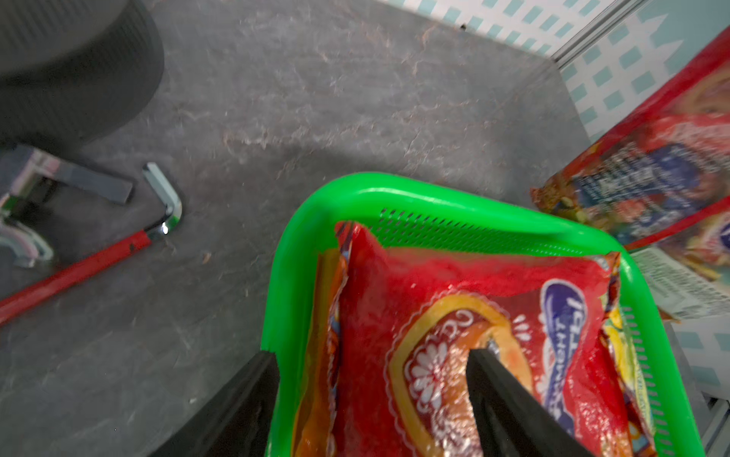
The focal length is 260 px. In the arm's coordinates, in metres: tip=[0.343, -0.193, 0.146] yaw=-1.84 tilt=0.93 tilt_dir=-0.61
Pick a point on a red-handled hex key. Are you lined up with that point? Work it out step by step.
Red-handled hex key: at (95, 264)
Going straight down, the gripper lands at: (344, 360)
Error right in the picture ≈ -0.139 m
Error up in the picture ≈ 0.050 m
Picture right, in the arm's axes = (cos(yaw), sin(yaw)) = (cos(-1.84), sin(-1.84)) = (-0.266, -0.964)
Picture up, in the arm's axes = (-sin(yaw), cos(yaw)) = (0.964, -0.266)
Move = error right × picture right + error up × picture up = -0.139 × (-0.266, -0.964) + 0.050 × (0.964, -0.266) = (0.085, 0.121) m
Goal = tip + move = (0.343, -0.193) + (0.085, 0.121) = (0.428, -0.072) m
Distance to move = √(0.085² + 0.121²) = 0.148 m
Lined up (within 0.02 m)? 0.148 ≥ 0.02, so no
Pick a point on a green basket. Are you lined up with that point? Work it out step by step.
Green basket: at (414, 213)
Going straight down, the gripper lands at: (344, 360)
Error right in the picture ≈ 0.057 m
Error up in the picture ≈ 0.087 m
Picture right, in the arm's axes = (cos(yaw), sin(yaw)) = (cos(-1.84), sin(-1.84)) = (-0.266, -0.964)
Picture up, in the arm's axes = (-sin(yaw), cos(yaw)) = (0.964, -0.266)
Move = error right × picture right + error up × picture up = 0.057 × (-0.266, -0.964) + 0.087 × (0.964, -0.266) = (0.069, -0.078) m
Goal = tip + move = (0.343, -0.193) + (0.069, -0.078) = (0.412, -0.271) m
Distance to move = √(0.069² + (-0.078)²) = 0.104 m
Lined up (within 0.02 m)? 0.104 ≥ 0.02, so no
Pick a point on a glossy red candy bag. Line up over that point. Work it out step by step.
Glossy red candy bag: at (427, 305)
Going straight down, the gripper lands at: (344, 360)
Error right in the picture ≈ 0.030 m
Error up in the picture ≈ 0.022 m
Picture right, in the arm's axes = (cos(yaw), sin(yaw)) = (cos(-1.84), sin(-1.84)) = (-0.266, -0.964)
Picture up, in the arm's axes = (-sin(yaw), cos(yaw)) = (0.964, -0.266)
Move = error right × picture right + error up × picture up = 0.030 × (-0.266, -0.964) + 0.022 × (0.964, -0.266) = (0.013, -0.035) m
Goal = tip + move = (0.343, -0.193) + (0.013, -0.035) = (0.356, -0.228) m
Distance to move = √(0.013² + (-0.035)²) = 0.037 m
Lined up to begin with (within 0.02 m)? 0.037 ≥ 0.02, so no
